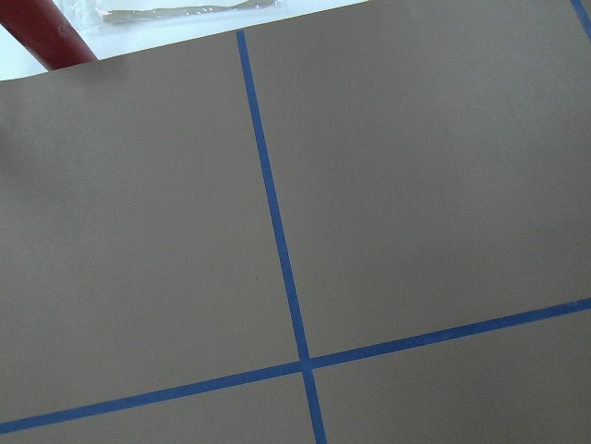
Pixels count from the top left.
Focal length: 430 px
(1) Tell me the distance from the camera to the spot at pixel 48,98.
A: 83.6cm B: 51.9cm C: 32.2cm
Solution: B
(2) From this vantage point, how far off is the spot at pixel 249,62?
A: 82.1cm B: 51.4cm
Solution: B
(3) Quick one: depth of the spot at pixel 400,154?
A: 26.8cm B: 46.9cm
Solution: B
(4) What depth would a depth sensor at the camera report for the spot at pixel 323,40?
A: 84.0cm B: 136.9cm C: 51.5cm
Solution: C
(5) What is the depth value of the spot at pixel 311,184?
A: 30.6cm B: 46.7cm C: 20.0cm
Solution: B
(6) I'd like to know the distance between the spot at pixel 48,98 and the spot at pixel 249,62.
A: 24.8cm B: 81.3cm C: 13.7cm D: 44.9cm
Solution: A
